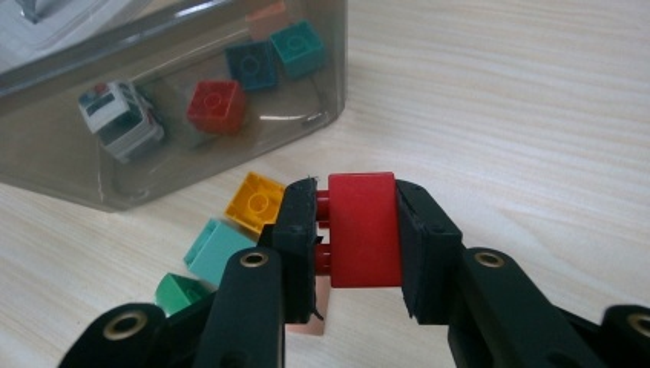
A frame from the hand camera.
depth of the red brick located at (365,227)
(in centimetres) It's about 9.4cm away.
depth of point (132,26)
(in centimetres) It's about 11.5cm away.
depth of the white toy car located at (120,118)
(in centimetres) It's about 15.4cm away.
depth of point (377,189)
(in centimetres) It's about 9.7cm away.
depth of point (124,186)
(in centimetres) It's about 20.6cm away.
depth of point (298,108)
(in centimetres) It's about 20.5cm away.
